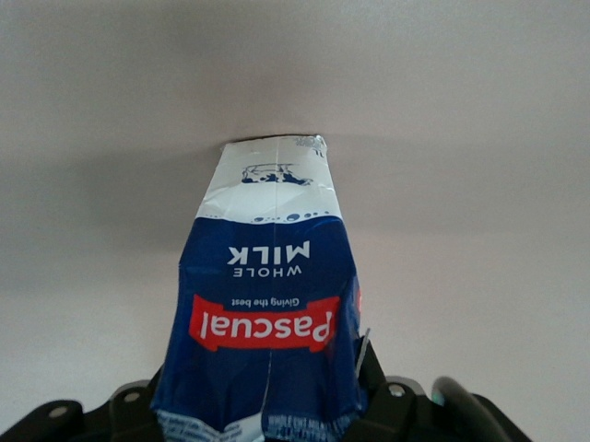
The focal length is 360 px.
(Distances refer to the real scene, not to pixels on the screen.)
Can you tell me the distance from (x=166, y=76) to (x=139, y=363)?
0.996 ft

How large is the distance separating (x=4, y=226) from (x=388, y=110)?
12.31 inches

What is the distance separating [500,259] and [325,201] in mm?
232

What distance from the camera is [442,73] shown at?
23.6 centimetres

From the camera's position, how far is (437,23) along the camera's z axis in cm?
22.0

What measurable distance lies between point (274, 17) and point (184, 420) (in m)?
0.21

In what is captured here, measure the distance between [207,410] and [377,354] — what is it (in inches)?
13.08

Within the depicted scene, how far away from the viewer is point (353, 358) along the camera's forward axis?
0.350 feet

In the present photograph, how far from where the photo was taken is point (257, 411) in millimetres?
94

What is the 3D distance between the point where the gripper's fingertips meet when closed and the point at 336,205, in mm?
76

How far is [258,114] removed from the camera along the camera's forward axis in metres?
0.25

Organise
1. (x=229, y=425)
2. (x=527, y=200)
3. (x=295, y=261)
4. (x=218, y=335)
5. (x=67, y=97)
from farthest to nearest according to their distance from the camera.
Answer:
(x=527, y=200), (x=67, y=97), (x=295, y=261), (x=218, y=335), (x=229, y=425)

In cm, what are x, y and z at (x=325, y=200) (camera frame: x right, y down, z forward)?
(1.4, -1.1, 17.9)

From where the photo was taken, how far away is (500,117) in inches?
9.98

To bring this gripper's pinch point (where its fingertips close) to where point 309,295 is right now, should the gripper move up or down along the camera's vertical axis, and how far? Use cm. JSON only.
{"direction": "up", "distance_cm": 3.4}

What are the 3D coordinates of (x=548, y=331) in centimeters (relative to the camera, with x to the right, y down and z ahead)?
(27.5, 12.0, 38.6)

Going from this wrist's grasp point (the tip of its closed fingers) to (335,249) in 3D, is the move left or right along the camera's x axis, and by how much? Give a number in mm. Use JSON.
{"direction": "right", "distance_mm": 26}

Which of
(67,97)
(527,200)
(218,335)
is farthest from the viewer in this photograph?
(527,200)

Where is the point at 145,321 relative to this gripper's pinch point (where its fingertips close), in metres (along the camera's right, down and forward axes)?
(-0.139, 0.038, 0.186)

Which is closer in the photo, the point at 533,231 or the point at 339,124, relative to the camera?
the point at 339,124

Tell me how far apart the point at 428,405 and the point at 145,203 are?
0.800 feet

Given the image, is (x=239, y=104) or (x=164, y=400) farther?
(x=239, y=104)

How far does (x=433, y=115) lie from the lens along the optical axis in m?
0.25

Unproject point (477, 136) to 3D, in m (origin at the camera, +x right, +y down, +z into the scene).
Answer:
(0.132, -0.063, 0.261)

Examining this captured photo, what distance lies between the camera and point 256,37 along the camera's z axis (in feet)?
0.72

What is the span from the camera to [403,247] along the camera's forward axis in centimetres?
31.4

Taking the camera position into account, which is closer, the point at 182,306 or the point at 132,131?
the point at 182,306
